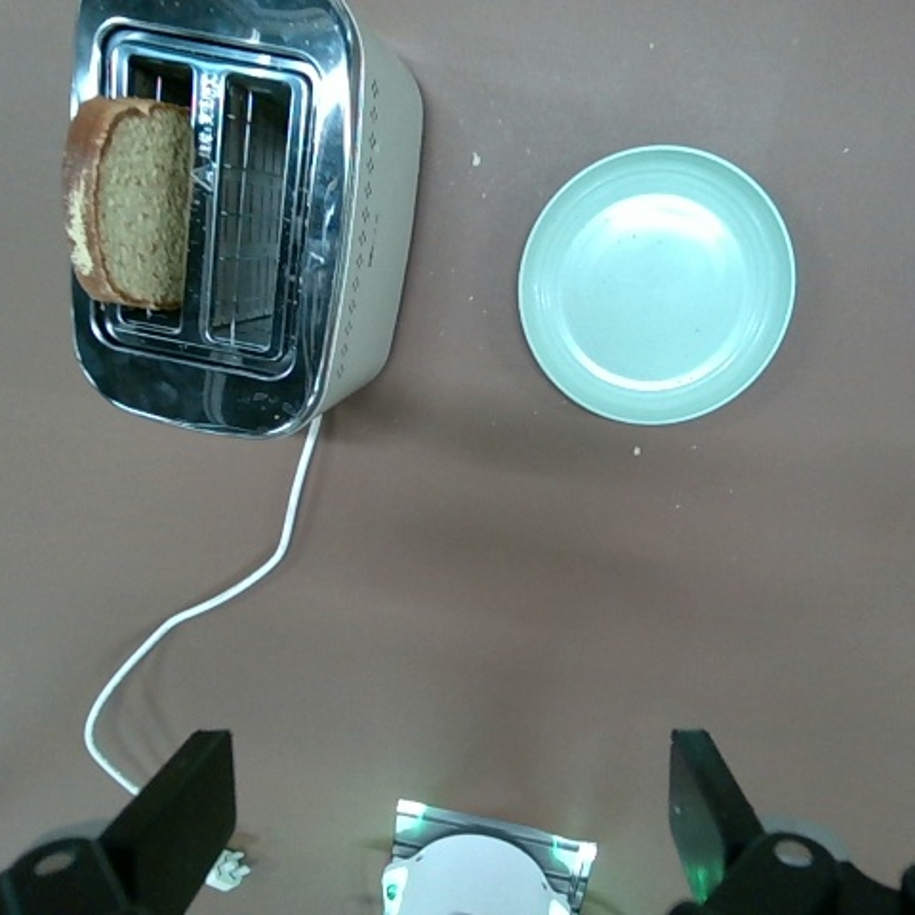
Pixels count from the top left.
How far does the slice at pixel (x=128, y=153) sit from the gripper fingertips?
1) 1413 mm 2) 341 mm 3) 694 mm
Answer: 2) 341 mm
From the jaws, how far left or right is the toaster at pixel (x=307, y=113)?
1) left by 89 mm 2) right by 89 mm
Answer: 1) left by 89 mm
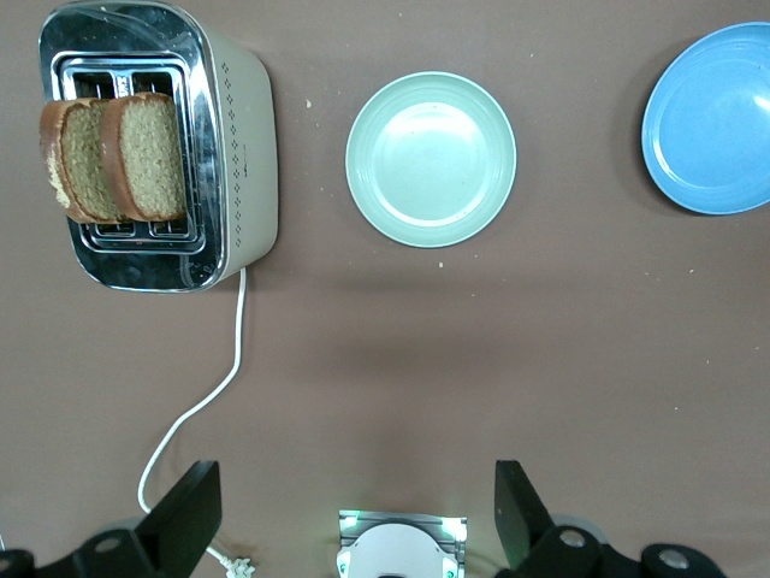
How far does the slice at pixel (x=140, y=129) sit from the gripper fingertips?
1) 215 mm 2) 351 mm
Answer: 2) 351 mm
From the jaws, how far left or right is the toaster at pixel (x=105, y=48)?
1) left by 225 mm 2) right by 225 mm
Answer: 1) left by 225 mm
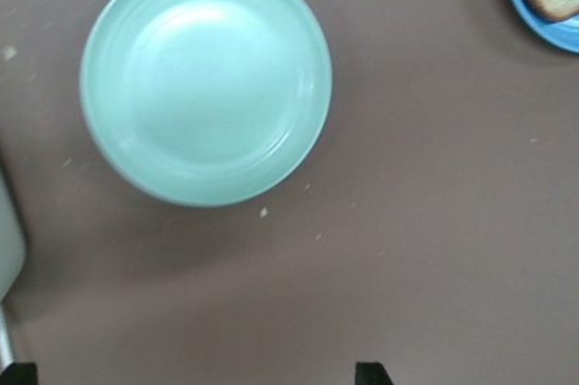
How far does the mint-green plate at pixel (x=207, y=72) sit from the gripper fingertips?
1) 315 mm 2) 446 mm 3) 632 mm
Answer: 1) 315 mm
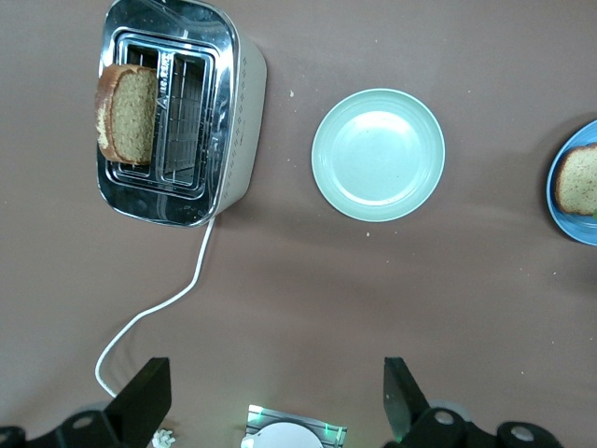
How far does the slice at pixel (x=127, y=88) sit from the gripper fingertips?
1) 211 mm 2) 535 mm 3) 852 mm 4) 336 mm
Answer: 4) 336 mm
